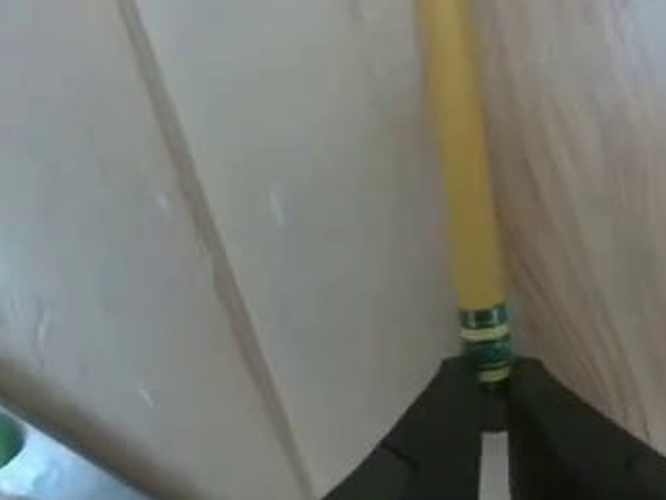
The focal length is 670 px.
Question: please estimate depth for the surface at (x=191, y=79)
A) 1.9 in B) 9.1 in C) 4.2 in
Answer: C

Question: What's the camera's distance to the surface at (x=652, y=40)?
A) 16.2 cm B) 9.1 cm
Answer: B

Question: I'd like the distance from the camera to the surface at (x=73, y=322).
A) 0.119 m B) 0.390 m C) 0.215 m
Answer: A

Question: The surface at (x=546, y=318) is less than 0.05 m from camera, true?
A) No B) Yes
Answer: A

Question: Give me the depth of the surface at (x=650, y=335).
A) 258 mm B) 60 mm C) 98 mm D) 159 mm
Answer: C

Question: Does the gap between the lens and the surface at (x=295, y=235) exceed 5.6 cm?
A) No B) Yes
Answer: B

